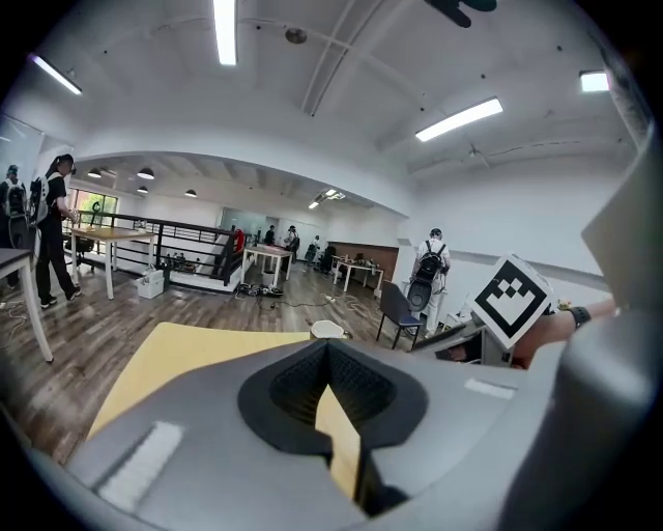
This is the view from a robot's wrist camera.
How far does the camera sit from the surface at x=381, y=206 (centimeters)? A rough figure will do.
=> 330
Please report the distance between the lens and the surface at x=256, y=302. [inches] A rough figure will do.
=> 91
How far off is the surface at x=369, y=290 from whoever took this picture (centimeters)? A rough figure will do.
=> 484
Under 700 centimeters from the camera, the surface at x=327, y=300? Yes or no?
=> yes
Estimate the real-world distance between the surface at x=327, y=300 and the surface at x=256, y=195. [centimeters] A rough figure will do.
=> 439
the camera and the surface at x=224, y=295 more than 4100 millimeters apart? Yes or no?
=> no
